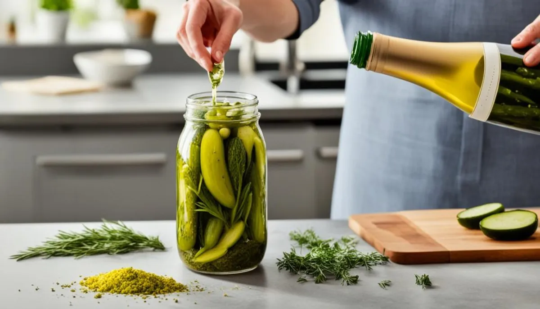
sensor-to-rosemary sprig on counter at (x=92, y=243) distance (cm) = 114.0
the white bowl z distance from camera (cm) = 218.2
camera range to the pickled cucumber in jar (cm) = 102.6
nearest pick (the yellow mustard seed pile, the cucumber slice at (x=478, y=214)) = yellow mustard seed pile
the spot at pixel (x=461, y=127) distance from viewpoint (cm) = 138.2
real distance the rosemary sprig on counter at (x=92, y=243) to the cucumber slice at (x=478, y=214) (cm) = 40.5
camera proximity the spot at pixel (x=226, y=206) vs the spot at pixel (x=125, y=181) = spot at pixel (x=226, y=206)
